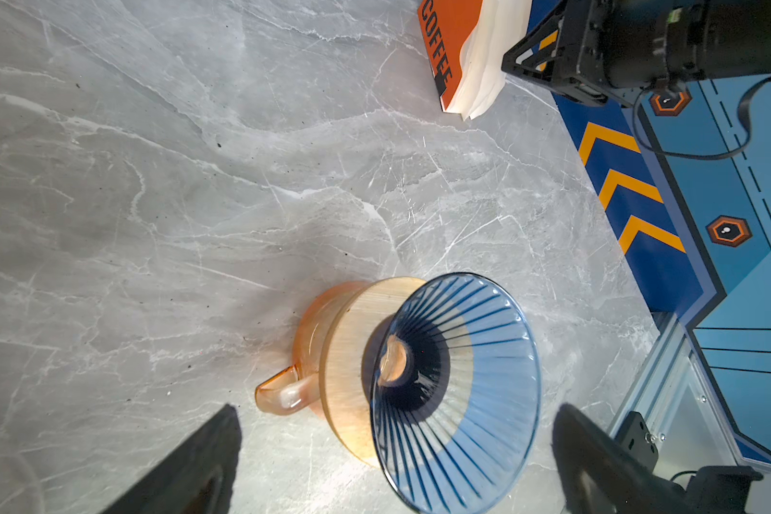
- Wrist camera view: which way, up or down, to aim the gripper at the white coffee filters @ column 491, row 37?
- Up.
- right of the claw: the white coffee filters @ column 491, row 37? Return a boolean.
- True
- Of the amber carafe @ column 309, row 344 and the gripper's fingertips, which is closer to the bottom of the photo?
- The gripper's fingertips.
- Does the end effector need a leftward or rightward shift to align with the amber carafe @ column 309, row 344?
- Left.
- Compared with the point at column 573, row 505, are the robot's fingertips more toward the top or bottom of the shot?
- Top.
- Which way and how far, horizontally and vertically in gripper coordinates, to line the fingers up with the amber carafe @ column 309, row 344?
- Left: 6.1 cm, down: 7.5 cm.
